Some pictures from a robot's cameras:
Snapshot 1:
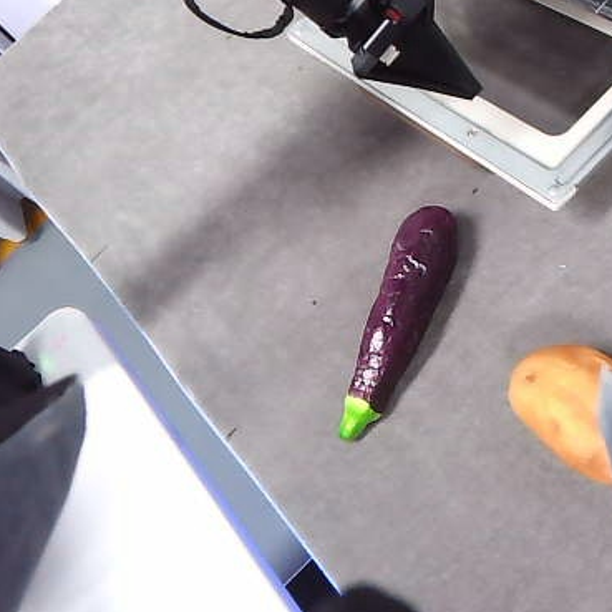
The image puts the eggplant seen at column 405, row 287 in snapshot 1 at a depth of 49.2 cm.
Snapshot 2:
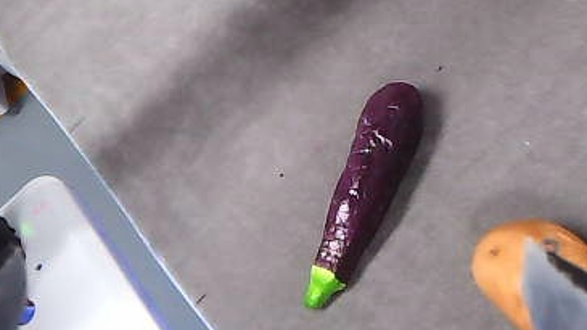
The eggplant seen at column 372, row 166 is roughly 3.9 cm across.
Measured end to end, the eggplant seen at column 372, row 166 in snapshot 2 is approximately 16.2 cm.
